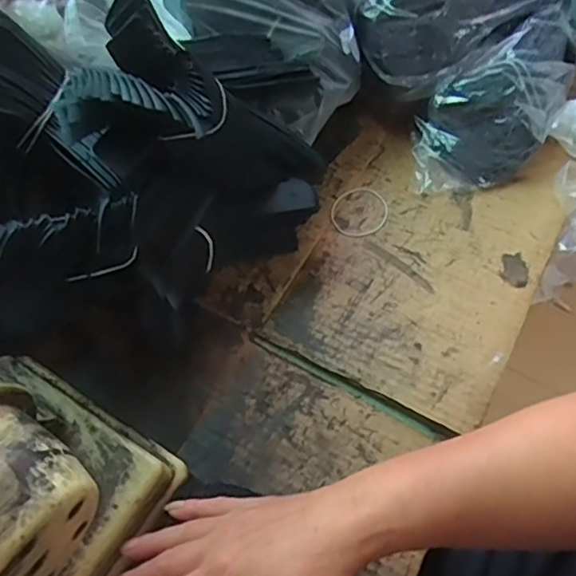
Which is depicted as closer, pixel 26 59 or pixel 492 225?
pixel 26 59

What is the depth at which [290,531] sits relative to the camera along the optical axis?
0.336 m

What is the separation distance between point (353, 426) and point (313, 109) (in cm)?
28.3

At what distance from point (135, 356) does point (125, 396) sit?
33 millimetres

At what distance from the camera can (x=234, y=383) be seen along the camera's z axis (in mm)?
490

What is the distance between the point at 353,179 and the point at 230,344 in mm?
217

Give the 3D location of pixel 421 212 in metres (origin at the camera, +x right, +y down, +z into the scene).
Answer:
(0.130, -0.073, 0.572)

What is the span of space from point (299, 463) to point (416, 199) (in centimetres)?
28.0

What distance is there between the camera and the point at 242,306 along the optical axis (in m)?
0.523

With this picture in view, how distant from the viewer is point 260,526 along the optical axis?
0.347 meters

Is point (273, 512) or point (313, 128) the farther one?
point (313, 128)

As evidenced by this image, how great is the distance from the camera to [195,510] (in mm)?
395

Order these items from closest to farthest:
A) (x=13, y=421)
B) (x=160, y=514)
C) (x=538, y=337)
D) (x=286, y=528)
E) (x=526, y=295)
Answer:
(x=13, y=421)
(x=286, y=528)
(x=160, y=514)
(x=526, y=295)
(x=538, y=337)

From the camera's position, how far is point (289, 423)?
47.3cm

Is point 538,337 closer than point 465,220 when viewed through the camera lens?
No

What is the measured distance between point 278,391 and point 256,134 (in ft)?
0.715

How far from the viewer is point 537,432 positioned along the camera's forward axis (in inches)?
13.37

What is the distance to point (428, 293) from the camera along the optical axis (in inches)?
20.70

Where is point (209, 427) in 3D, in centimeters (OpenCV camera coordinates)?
(-6.3, 11.2, 47.4)

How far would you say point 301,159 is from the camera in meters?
0.509

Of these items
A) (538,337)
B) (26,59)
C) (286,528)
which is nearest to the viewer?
(286,528)

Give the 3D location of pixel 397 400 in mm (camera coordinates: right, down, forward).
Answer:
(88, 91, 476)
